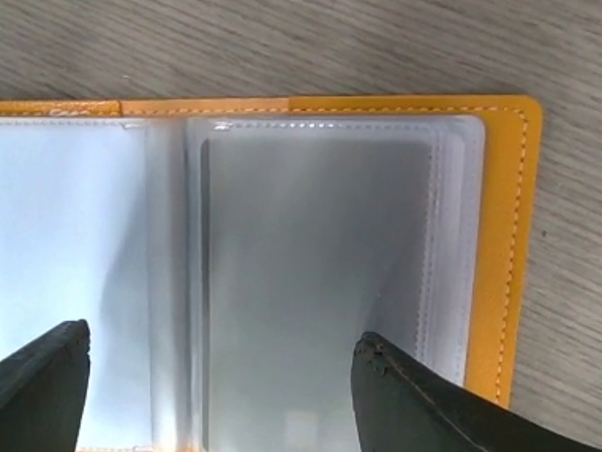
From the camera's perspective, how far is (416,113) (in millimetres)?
153

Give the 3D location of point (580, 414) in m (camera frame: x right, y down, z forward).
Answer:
(0.071, 0.049, 0.164)

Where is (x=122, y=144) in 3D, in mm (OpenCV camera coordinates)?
(-45, -20, 153)

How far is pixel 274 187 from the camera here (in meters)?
0.153

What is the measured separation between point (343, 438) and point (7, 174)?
11.3 centimetres

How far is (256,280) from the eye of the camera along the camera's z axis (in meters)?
0.157

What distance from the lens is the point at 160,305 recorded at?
16.0 cm

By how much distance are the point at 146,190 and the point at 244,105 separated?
0.033m

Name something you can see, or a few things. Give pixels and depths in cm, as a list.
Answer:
- whole card holder (210,271): 15.8 cm

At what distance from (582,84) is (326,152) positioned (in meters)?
0.060

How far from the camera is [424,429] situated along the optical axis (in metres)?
0.097

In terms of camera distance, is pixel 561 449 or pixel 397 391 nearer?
pixel 561 449

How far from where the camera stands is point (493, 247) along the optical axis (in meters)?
0.156

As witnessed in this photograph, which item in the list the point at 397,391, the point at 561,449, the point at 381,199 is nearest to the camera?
the point at 561,449

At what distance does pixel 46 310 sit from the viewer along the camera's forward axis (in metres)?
0.161

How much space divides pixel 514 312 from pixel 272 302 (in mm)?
60

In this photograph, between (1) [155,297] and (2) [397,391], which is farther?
(1) [155,297]

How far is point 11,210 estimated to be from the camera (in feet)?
0.514
